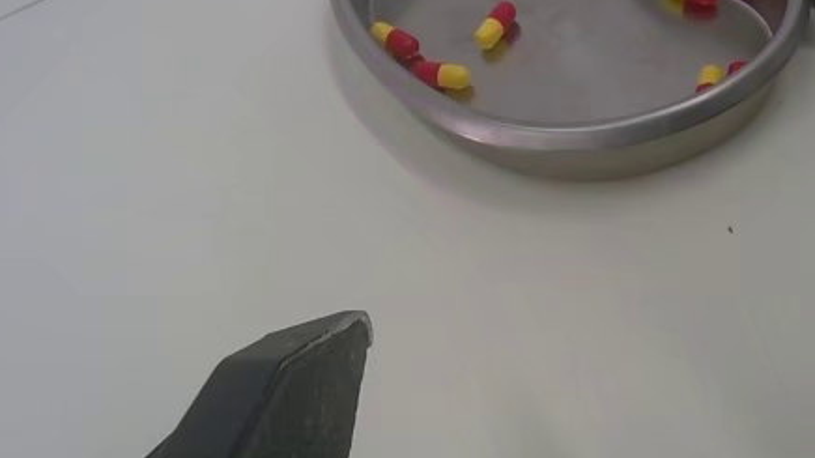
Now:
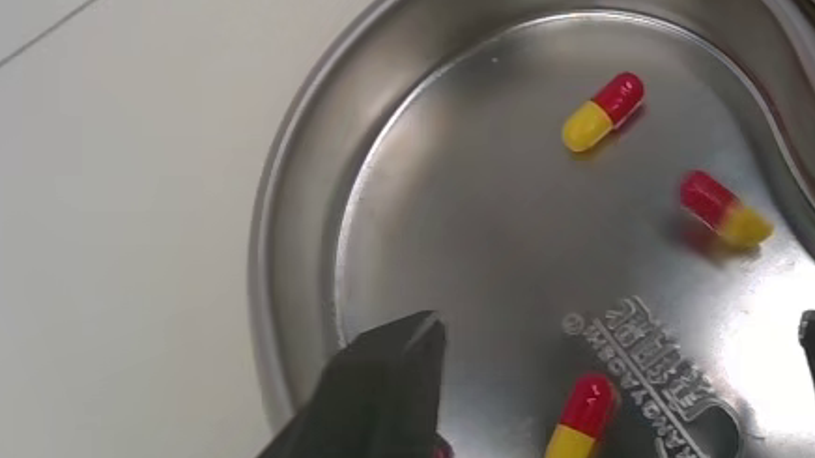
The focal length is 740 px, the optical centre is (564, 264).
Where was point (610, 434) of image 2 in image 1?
[505, 42]
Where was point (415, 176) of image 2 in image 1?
out of view
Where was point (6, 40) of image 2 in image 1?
out of view
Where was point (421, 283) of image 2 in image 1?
out of view
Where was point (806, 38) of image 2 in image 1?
out of view
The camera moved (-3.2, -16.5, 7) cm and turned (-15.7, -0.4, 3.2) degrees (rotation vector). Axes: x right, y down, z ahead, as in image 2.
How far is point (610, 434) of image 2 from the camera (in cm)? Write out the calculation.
In image 1: (505, 42)
Lens distortion: small
With the camera's turn undone = (505, 42) rotated by (15.7, 0.4, -3.2) degrees = (483, -201)
Parallax in y = -201 - 434 = -635 px
Pixels from centre = -201 - 264 = -465 px
Depth = (focal length · move down - pixels from centre · move ahead) / parallax = (740 · (-16.5) - (-465) · 7) / (-635) = (-12210 - (-3255)) / (-635) = -8955 / (-635) = 14.1 cm
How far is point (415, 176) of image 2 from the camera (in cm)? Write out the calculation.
In image 1: out of view, so can't triangulate
Depth ≈ 16.4 cm
